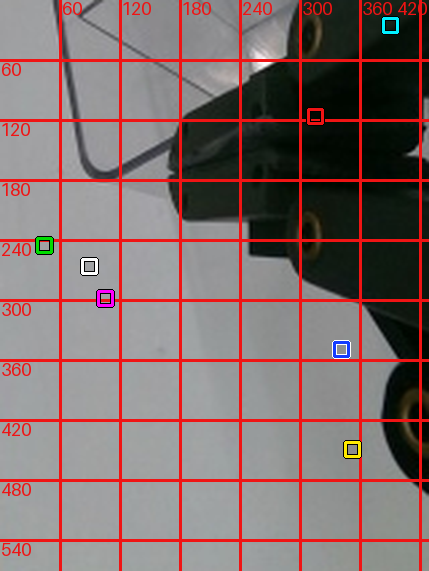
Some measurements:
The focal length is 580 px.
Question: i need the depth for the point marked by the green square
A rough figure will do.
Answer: I'd say 262 mm.

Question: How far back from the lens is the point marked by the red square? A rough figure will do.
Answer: That's 82 mm.

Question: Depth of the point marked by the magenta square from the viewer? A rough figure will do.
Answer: Looks like 242 mm.

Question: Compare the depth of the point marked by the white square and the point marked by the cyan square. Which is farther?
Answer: The point marked by the white square.

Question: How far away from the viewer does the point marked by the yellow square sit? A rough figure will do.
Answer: It's 186 mm away.

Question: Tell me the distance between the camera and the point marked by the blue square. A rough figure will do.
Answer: It's about 189 mm away.

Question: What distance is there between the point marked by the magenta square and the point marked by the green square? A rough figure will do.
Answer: approx 44 mm

